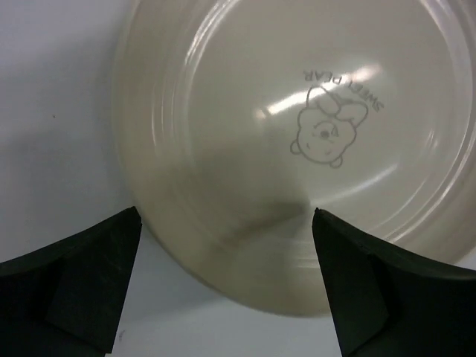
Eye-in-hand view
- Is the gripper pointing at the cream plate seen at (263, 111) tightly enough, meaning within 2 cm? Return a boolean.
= False
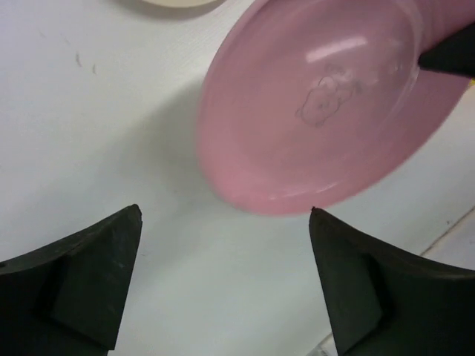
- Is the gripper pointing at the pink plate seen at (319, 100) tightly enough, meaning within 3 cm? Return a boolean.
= False
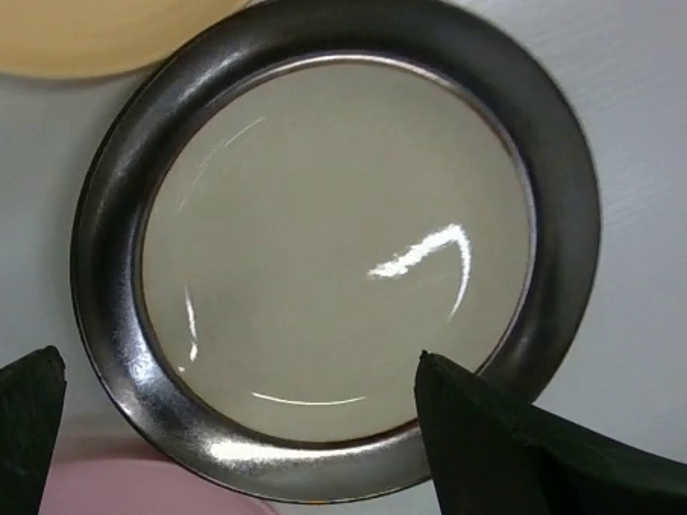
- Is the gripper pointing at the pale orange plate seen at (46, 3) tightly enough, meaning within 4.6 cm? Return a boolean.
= False
